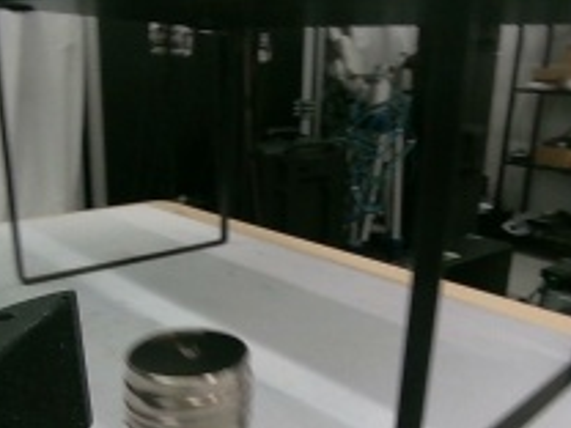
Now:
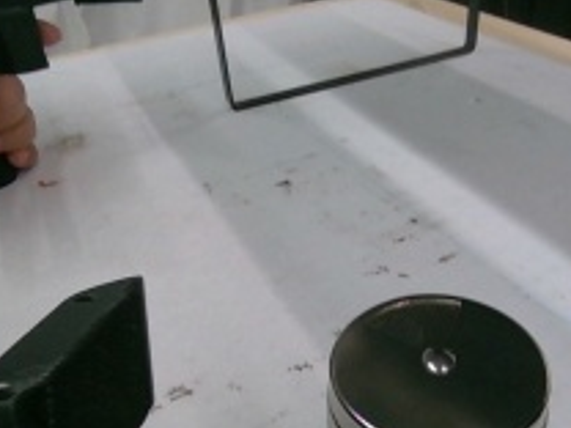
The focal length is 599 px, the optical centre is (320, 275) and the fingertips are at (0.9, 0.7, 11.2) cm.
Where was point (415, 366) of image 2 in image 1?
[177, 353]
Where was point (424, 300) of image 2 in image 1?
[182, 331]
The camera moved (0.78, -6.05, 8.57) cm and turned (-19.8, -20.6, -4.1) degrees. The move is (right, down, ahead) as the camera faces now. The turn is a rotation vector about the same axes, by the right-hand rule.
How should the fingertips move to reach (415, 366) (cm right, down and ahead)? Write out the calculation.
Same point in image 1: (177, 353)
Lens distortion: small
Without the rotation = (177, 353) rotated by (19.8, 20.6, 4.1) degrees = (399, 139)
Parallax in y = 139 − 366 = -227 px
Pixels from centre = 139 − 275 = -136 px
Depth = (focal length × move down − pixels from centre × move ahead) ÷ parallax = (599 × (-6.05) − (-136) × 8.57) ÷ (-227) = (-3623.95 − (-1165.52)) ÷ (-227) = -2458.43 ÷ (-227) = 10.8 cm
Right of the camera = (x − centre x) × depth ÷ focal length = (415 − 320) × 10.8 ÷ 599 = 1.7 cm
Down from the camera = (y − centre y) × depth ÷ focal length = (366 − 275) × 10.8 ÷ 599 = 1.6 cm
Offset = (right, down, depth) − fingertips = (1.7, 1.6, 10.8) − (0.9, 0.7, 11.2) = (0.8, 0.9, -0.4) cm
Between the fingers? yes
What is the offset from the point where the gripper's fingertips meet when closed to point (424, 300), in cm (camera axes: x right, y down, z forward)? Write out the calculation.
Same point in image 1: (182, 331)
Lens distortion: small
Without the rotation = (182, 331) rotated by (19.8, 20.6, 4.1) degrees = (405, 117)
Parallax in y = 117 − 300 = -183 px
Pixels from centre = 117 − 275 = -158 px
Depth = (focal length × move down − pixels from centre × move ahead) ÷ parallax = (599 × (-6.05) − (-158) × 8.57) ÷ (-183) = (-3623.95 − (-1354.06)) ÷ (-183) = -2269.89 ÷ (-183) = 12.4 cm
Right of the camera = (x − centre x) × depth ÷ focal length = (424 − 320) × 12.4 ÷ 599 = 2.2 cm
Down from the camera = (y − centre y) × depth ÷ focal length = (300 − 275) × 12.4 ÷ 599 = 0.5 cm
Offset = (right, down, depth) − fingertips = (2.2, 0.5, 12.4) − (0.9, 0.7, 11.2) = (1.3, -0.2, 1.2) cm
Between the fingers? maybe
